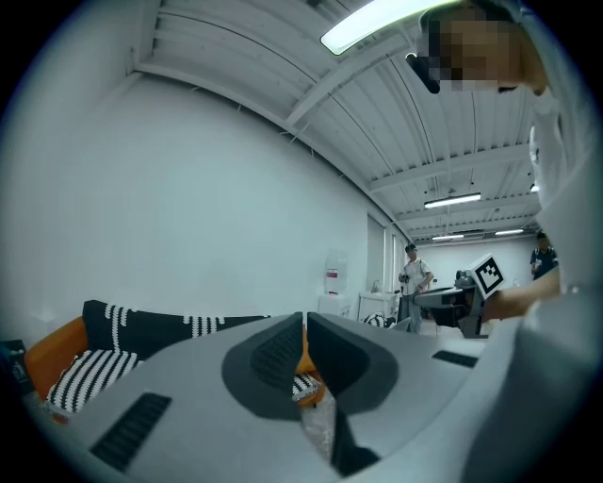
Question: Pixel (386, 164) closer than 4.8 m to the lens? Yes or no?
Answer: Yes.

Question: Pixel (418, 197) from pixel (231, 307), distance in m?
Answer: 4.02 m.

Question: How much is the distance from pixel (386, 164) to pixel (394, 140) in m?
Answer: 0.51 m.

